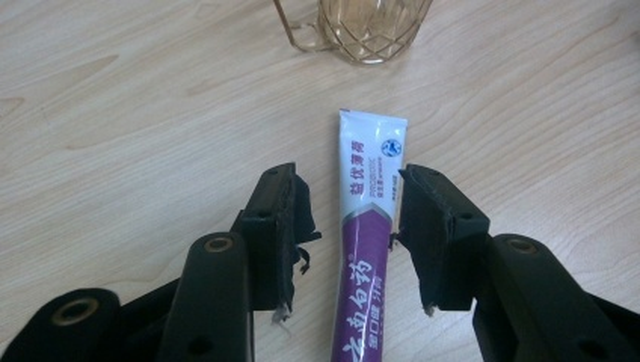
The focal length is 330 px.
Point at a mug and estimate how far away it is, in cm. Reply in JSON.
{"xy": [363, 27], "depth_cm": 19.9}
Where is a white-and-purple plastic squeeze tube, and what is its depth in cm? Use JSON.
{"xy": [372, 131], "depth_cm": 21.2}
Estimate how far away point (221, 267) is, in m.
0.066
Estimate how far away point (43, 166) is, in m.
0.221
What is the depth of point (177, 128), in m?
0.225
